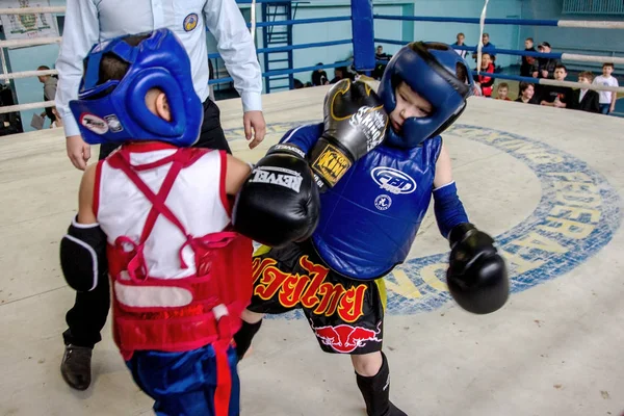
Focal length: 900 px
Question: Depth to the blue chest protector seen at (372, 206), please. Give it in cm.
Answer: About 220.6 cm from the camera.

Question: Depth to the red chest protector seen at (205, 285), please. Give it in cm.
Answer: About 185.9 cm from the camera.

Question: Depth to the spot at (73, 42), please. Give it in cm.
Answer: About 250.9 cm from the camera.

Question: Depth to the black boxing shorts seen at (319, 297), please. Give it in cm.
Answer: About 229.3 cm from the camera.

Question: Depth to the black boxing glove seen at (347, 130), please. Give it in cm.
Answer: About 204.2 cm from the camera.

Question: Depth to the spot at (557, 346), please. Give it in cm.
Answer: About 272.9 cm from the camera.

